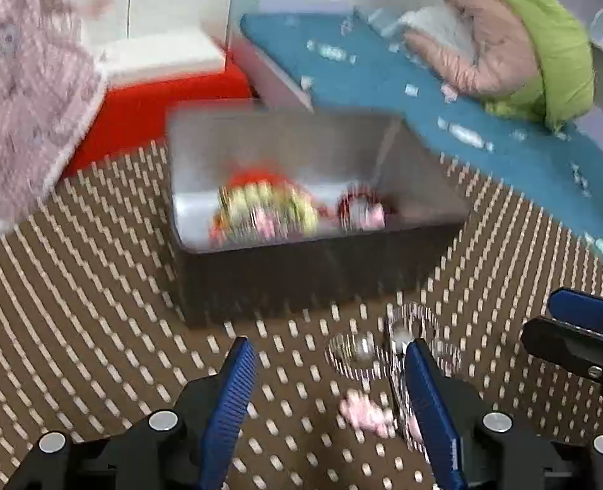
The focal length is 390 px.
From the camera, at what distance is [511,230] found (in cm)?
28.6

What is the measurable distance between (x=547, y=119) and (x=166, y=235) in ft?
4.401

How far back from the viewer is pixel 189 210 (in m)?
0.233

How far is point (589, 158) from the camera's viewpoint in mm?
1129

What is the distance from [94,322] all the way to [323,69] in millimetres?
1050

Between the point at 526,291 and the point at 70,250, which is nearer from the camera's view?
the point at 70,250

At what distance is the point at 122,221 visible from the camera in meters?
0.220

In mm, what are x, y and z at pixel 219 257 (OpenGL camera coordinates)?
(-32, -5, -148)

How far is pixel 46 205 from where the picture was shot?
0.217m

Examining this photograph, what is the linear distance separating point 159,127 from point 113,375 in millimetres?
1082

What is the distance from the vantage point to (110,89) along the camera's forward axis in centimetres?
94.3

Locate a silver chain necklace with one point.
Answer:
[393,349]

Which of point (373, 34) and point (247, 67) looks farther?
point (373, 34)

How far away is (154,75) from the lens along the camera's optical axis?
3.288 feet

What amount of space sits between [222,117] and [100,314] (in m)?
0.124

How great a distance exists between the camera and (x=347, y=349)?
19.5 cm

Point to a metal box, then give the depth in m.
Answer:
(311, 279), 0.181 m

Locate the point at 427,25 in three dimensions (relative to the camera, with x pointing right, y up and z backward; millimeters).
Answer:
(444, 799, -1189)

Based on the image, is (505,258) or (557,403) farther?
(505,258)
